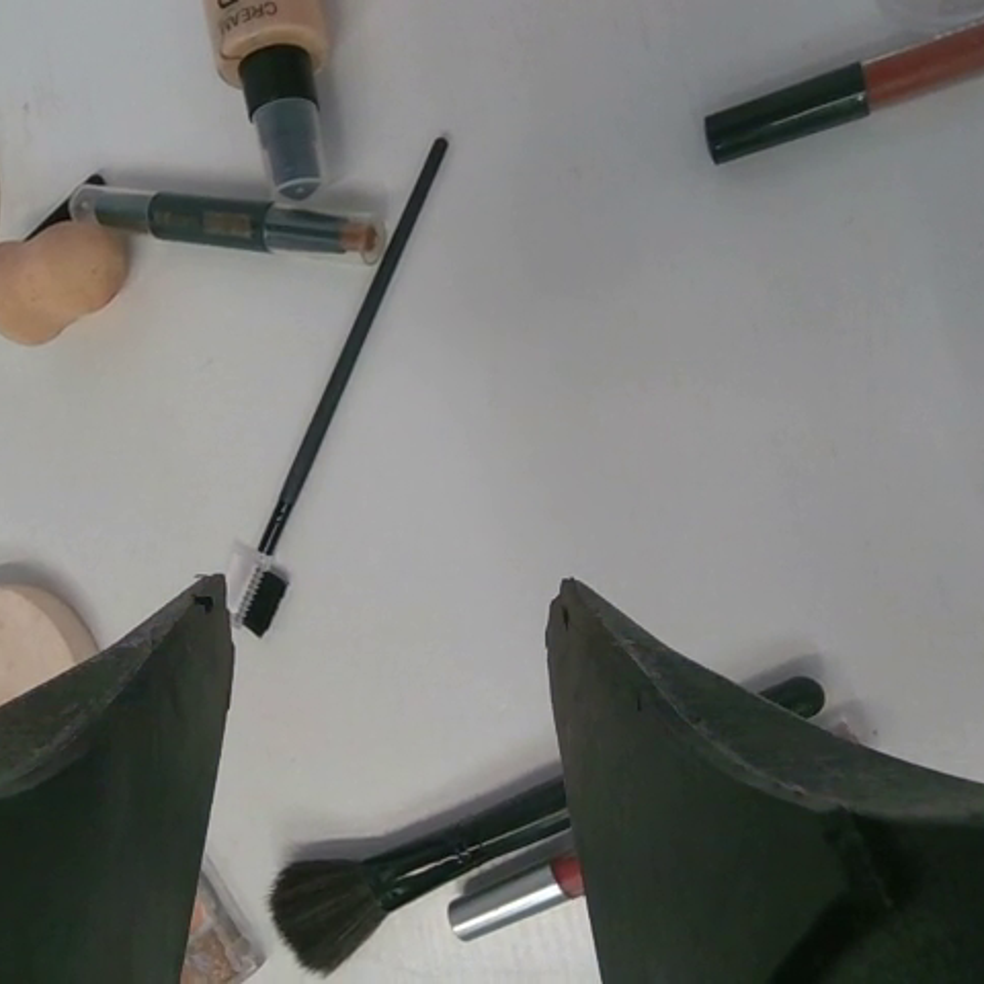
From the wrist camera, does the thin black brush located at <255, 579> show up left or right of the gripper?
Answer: left
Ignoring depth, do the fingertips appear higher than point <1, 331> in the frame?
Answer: no
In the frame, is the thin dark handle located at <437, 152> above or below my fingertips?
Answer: above
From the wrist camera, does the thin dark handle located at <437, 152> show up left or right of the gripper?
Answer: right
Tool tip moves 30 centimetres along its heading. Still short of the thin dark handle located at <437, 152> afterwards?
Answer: no
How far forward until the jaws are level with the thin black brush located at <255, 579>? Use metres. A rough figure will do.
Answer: about 0.09 metres
